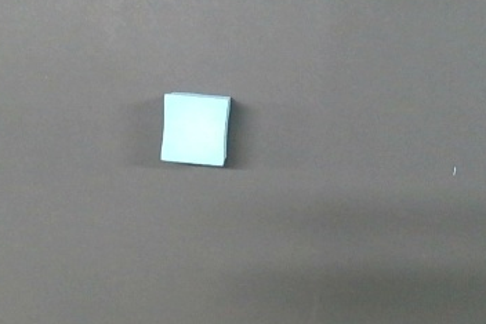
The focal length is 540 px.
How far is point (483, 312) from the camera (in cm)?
55.6
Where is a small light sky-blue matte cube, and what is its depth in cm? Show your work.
Location: (195, 117)
Endpoints: (192, 162), (197, 94)
Apparent span = √((197 - 192)² + (162 - 94)²) = 68 px
Actual span ≈ 6.4 cm
Distance from the camera = focal length · actual span / apparent span = 540 · 6.4 / 68 = 50.8 cm
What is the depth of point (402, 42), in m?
0.511
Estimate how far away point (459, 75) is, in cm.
51.3
